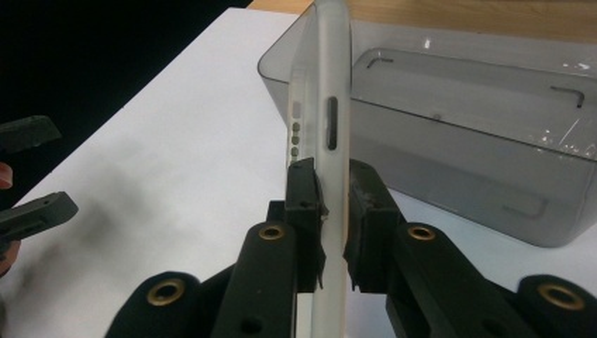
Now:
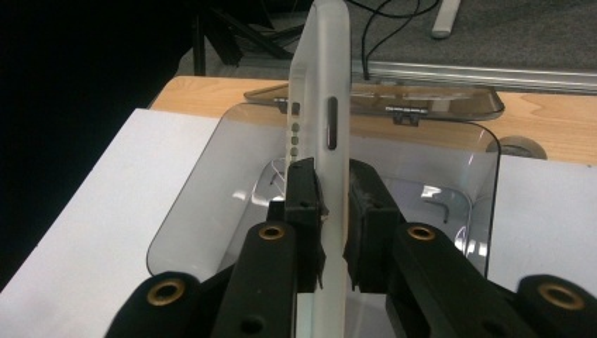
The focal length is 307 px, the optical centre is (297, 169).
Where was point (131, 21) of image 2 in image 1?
out of view
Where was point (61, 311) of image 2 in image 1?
[142, 156]
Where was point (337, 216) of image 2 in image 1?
moved
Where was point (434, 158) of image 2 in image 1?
[569, 51]
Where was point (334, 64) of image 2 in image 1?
moved
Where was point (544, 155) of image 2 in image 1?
out of view
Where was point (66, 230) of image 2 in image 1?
[154, 96]
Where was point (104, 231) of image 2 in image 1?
[191, 98]
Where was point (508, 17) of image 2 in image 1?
out of view
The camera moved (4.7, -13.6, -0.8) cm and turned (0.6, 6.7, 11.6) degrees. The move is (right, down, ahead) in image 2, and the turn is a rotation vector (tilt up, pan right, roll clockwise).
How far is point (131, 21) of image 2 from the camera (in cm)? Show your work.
Match in image 1: out of view, so can't triangulate
Estimated depth ≈ 110.1 cm
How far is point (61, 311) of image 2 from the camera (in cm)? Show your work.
Match in image 1: (142, 156)
Lens distortion: small
With the camera's turn undone = (142, 156) rotated by (-0.6, -6.7, -11.6) degrees = (95, 196)
Parallax in y = 196 - 311 = -115 px
Pixels from centre = 196 - 169 = 27 px
Depth = (focal length × move down - pixels from centre × move ahead) / parallax = (307 × (-13.6) - 27 × (-0.8)) / (-115) = (-4175.2 - (-21.6)) / (-115) = -4153.6 / (-115) = 36.1 cm
